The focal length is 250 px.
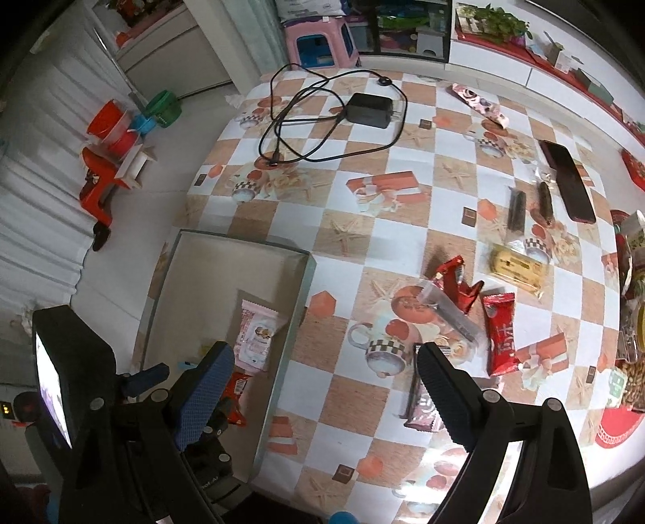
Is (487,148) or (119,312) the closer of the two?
(487,148)

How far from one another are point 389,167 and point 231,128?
0.314 meters

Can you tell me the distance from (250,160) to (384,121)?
219mm

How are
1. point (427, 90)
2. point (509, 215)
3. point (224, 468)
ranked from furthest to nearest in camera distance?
point (427, 90) > point (509, 215) > point (224, 468)

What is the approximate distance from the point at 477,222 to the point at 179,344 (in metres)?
0.427

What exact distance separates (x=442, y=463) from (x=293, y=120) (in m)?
0.548

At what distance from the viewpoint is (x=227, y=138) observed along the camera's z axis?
0.392m

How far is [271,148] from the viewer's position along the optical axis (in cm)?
35.9

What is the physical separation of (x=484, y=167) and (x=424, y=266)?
18.6 centimetres

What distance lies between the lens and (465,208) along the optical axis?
10.70 inches

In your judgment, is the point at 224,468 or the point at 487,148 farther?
the point at 487,148

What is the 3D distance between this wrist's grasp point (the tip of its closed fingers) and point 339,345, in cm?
14.0

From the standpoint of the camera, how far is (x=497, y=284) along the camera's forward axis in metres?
0.242

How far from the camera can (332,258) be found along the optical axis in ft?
0.951

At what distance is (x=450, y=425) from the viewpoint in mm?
69

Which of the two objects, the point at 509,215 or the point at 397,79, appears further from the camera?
the point at 397,79

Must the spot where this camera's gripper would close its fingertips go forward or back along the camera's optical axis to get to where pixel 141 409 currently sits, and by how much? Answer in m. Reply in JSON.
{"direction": "back", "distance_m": 0.073}

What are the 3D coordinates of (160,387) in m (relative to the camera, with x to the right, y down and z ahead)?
(-0.242, 0.165, 0.281)

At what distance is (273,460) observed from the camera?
0.238m

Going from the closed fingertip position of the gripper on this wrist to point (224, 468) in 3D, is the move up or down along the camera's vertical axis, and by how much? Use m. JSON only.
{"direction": "down", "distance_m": 0.083}

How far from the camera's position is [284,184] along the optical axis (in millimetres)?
330

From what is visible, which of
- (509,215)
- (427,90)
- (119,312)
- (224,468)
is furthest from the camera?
(119,312)

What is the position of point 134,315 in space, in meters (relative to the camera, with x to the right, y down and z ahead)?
(-0.998, 0.210, 1.012)

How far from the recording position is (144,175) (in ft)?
4.315

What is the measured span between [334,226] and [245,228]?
0.124 metres

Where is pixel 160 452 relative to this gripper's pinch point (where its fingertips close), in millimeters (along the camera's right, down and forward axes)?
(-46, 12, -86)

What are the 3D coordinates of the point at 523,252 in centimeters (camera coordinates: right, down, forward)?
(24.8, -2.8, 23.8)
